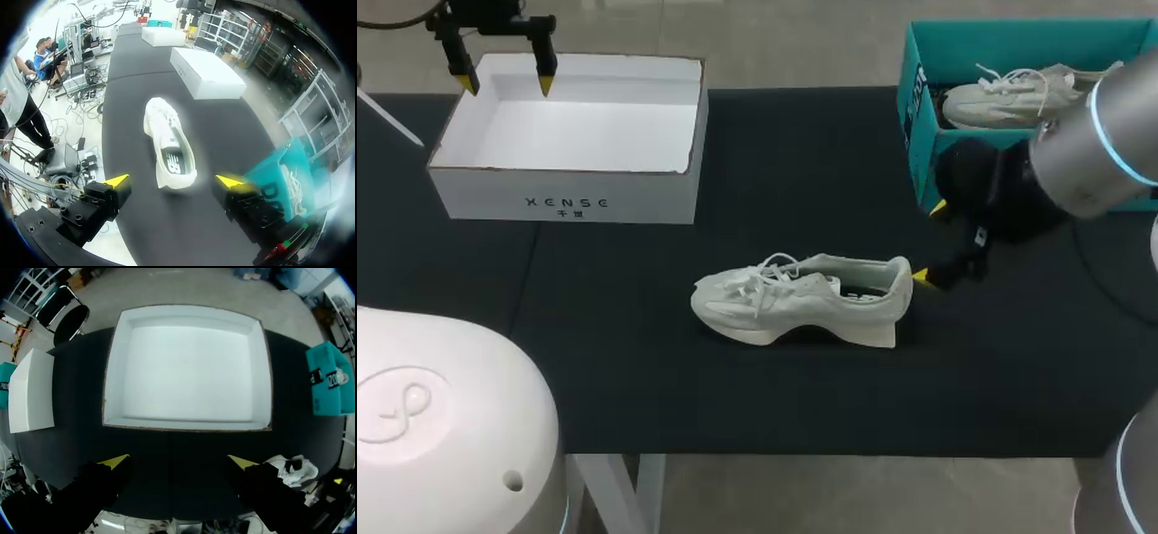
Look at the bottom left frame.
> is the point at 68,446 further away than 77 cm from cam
No
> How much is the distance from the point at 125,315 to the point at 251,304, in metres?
About 0.799 m
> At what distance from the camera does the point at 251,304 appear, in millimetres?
About 595 mm
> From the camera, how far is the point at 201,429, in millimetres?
About 246 mm
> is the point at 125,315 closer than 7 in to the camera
No
